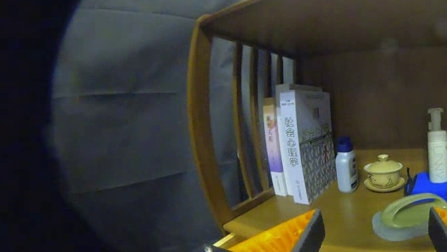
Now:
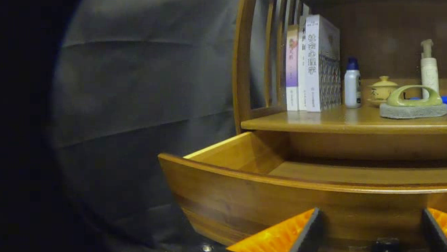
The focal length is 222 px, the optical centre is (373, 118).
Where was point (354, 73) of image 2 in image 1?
[347, 155]
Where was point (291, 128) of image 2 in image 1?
hidden
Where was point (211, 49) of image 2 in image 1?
hidden
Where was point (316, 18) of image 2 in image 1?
[291, 95]
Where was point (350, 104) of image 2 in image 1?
[344, 190]
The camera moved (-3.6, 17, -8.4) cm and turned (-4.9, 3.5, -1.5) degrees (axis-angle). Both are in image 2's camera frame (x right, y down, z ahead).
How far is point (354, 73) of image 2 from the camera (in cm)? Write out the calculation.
Same point in image 1: (347, 155)
Lens distortion: too large to triangulate
Depth ≈ 52.1 cm
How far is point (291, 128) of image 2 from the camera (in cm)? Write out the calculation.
Same point in image 1: hidden, so can't triangulate
Depth ≈ 32.1 cm
